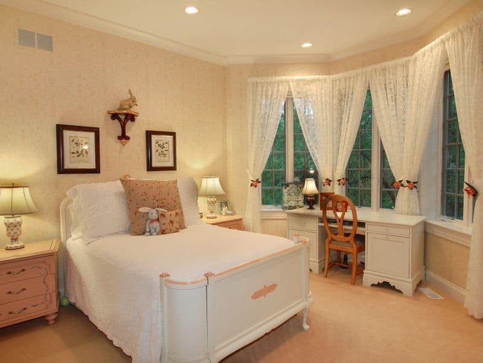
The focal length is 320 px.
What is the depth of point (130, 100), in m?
3.420
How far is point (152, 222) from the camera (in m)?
2.855
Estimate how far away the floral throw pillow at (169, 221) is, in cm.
293.0
